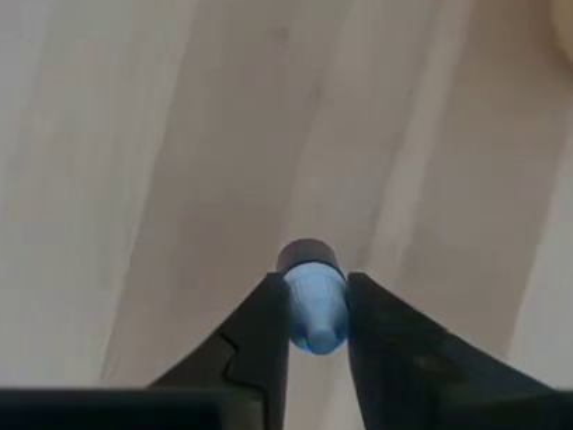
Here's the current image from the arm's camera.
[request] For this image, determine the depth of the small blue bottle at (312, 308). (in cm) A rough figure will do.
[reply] about 10 centimeters
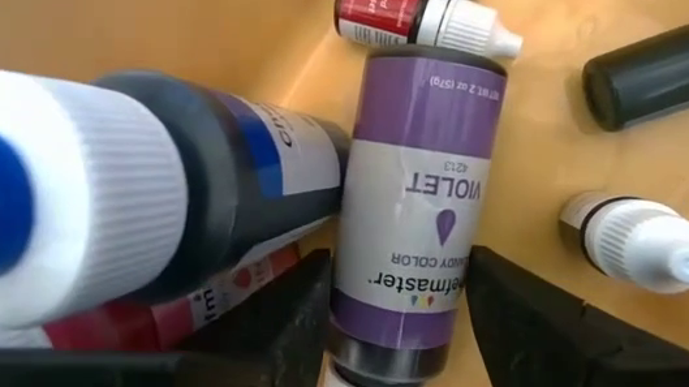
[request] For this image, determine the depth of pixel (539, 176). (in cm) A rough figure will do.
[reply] about 12 centimeters
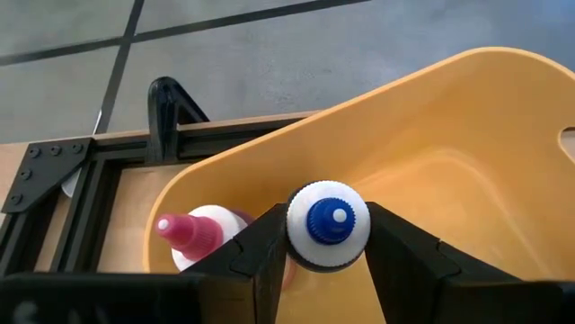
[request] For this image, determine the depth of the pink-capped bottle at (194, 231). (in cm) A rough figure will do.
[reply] about 9 centimeters
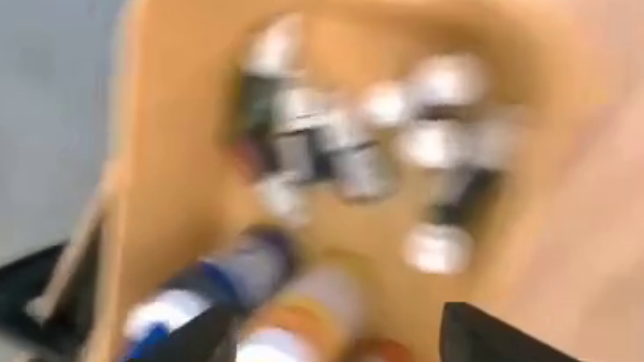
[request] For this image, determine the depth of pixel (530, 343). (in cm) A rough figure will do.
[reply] about 9 centimeters
